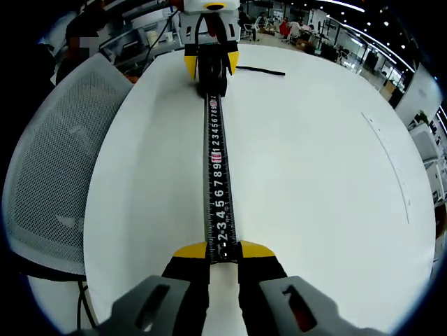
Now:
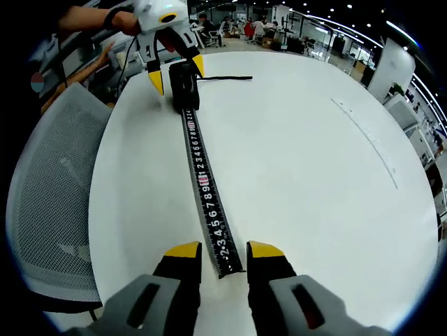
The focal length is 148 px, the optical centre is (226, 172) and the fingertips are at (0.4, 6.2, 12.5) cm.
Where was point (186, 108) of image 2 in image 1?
[211, 93]
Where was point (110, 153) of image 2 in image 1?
[124, 128]
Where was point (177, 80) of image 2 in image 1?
[206, 62]
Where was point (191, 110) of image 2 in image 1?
[216, 96]
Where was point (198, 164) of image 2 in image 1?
[214, 147]
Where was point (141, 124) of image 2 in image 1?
[161, 104]
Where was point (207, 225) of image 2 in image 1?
[211, 215]
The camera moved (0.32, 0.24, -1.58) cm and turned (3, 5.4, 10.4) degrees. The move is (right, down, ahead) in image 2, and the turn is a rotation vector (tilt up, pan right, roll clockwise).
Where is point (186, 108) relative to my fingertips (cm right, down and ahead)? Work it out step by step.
Match in image 1: (211, 93)
Lens distortion: too large to triangulate
Estimated depth ≈ 23.7 cm
Right of the camera ≈ -7.0 cm
Down from the camera ≈ -11.2 cm
From the fingertips = (right, down, depth) - fingertips = (-7.0, -11.2, 23.7) - (0.4, 6.2, 12.5) = (-7.4, -17.4, 11.2) cm
Would closing now pinch that exact spot? no
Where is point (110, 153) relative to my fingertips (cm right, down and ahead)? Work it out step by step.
Match in image 1: (124, 128)
Lens distortion: too large to triangulate
Estimated depth ≈ 20.8 cm
Right of the camera ≈ -21.4 cm
Down from the camera ≈ -3.5 cm
From the fingertips = (right, down, depth) - fingertips = (-21.4, -3.5, 20.8) - (0.4, 6.2, 12.5) = (-21.8, -9.7, 8.3) cm
Would closing now pinch that exact spot? no
